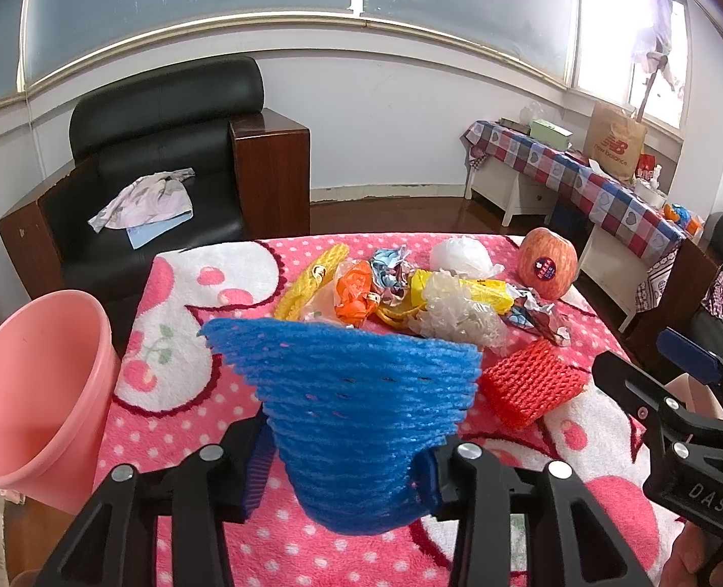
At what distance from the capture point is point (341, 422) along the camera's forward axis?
7.0cm

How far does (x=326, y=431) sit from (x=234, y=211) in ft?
2.532

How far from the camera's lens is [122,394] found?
17.6cm

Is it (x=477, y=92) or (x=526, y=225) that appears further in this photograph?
(x=526, y=225)

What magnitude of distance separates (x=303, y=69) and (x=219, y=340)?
1.464 meters

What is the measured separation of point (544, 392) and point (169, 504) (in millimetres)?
236

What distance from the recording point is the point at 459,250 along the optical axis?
0.941ft

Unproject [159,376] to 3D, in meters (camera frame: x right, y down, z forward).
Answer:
(-0.158, 0.064, 0.202)

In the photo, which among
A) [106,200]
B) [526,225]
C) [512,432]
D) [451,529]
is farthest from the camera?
[526,225]

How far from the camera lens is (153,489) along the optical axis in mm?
56

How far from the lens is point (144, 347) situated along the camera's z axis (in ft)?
0.706

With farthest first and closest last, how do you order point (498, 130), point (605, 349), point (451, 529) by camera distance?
point (498, 130) > point (605, 349) > point (451, 529)

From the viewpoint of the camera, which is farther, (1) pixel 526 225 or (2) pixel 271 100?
(1) pixel 526 225

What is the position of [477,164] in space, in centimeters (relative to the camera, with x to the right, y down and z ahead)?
(69.7, -77.8, 167.4)

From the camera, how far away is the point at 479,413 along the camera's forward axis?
21.1 centimetres

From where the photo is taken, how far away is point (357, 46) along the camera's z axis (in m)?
1.084

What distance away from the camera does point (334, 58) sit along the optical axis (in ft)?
3.679

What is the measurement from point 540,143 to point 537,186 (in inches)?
11.75

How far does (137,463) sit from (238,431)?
144 millimetres

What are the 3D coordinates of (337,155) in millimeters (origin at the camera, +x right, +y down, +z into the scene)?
(-111, -697, 1464)

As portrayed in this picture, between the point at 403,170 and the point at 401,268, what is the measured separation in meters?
1.538

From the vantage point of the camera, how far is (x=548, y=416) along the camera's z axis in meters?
0.208

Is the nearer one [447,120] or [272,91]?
[272,91]
